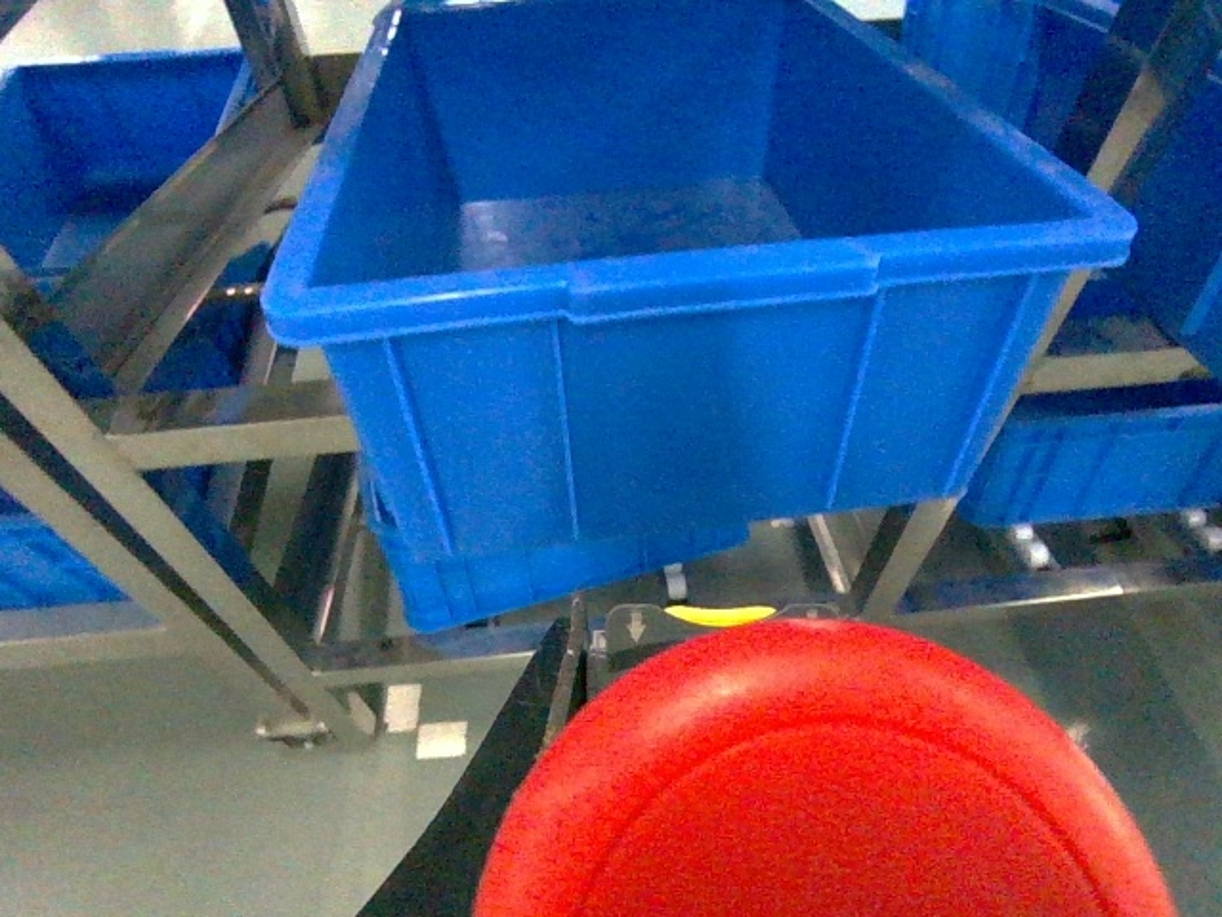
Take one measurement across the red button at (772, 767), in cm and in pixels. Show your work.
Actual size ≈ 4.7 cm
Edges: (533, 767), (1096, 767)
Apparent size = 1096 − 533 = 563 px
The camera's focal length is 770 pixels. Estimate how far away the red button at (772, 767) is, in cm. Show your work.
Distance = focal length × actual size / apparent size = 770 × 4.7 / 563 = 6.4 cm
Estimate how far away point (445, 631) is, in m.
0.895
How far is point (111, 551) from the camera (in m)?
0.639
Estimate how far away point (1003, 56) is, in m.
0.825
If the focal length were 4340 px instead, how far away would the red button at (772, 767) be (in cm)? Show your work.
Distance = focal length × actual size / apparent size = 4340 × 4.7 / 563 = 36.2 cm
